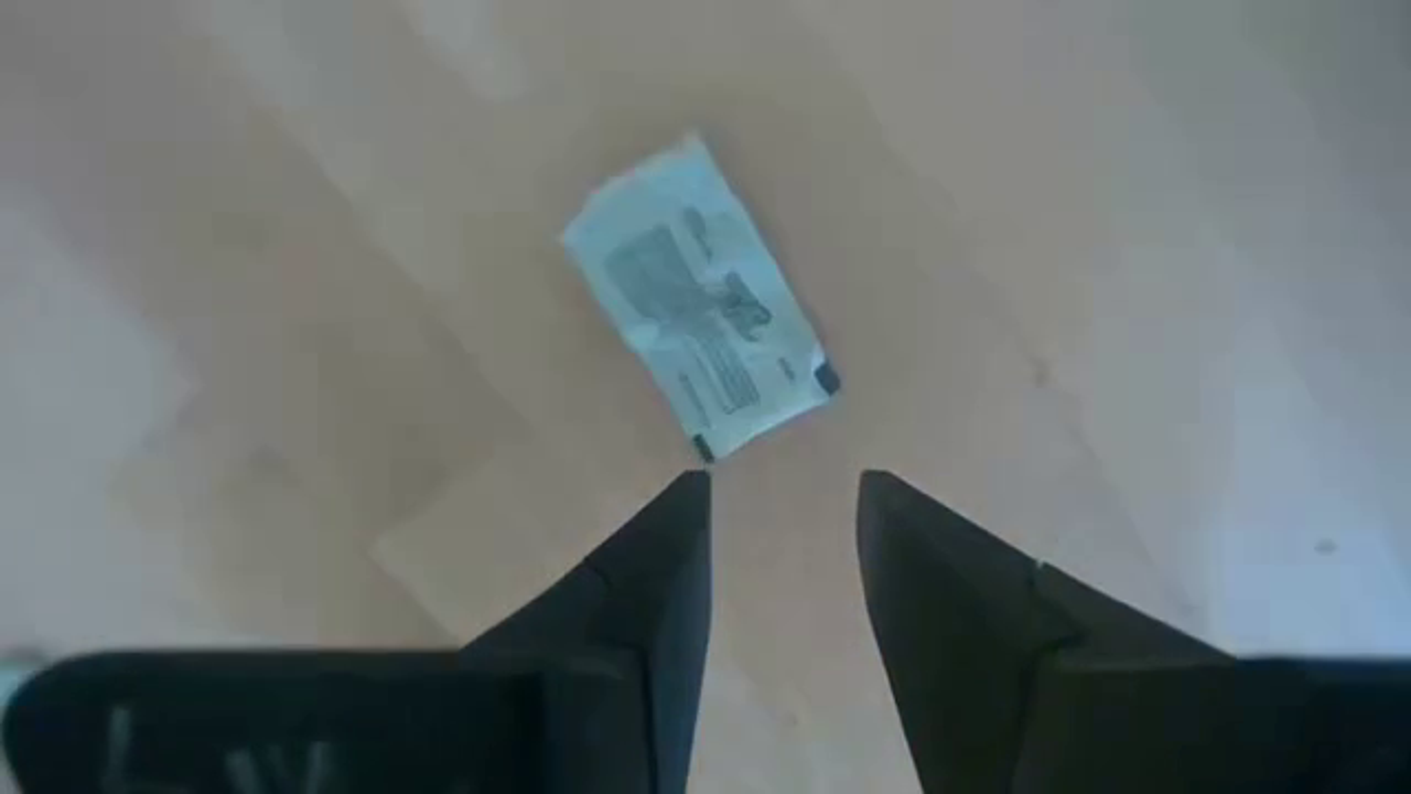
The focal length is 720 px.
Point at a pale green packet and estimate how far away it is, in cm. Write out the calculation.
Pixel: (664, 243)
Edge pixels: (622, 175), (776, 425)
Size in the image = √((776 − 622)² + (425 − 175)²) = 294 px
Real size ≈ 6.0 cm
Depth = focal length × real size ÷ size in the image = 720 × 6.0 ÷ 294 = 14.7 cm
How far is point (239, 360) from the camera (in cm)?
14.8
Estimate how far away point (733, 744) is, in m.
0.174
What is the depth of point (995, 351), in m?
0.151
